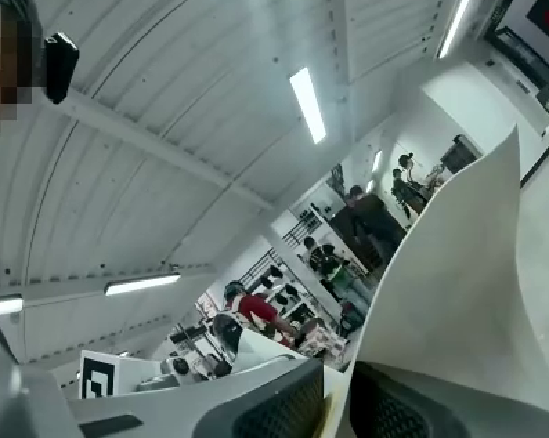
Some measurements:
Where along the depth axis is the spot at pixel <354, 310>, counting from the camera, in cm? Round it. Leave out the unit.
314
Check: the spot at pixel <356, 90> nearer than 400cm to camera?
yes
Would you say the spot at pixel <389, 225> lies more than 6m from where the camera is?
no
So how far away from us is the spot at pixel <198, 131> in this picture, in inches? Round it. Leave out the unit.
86
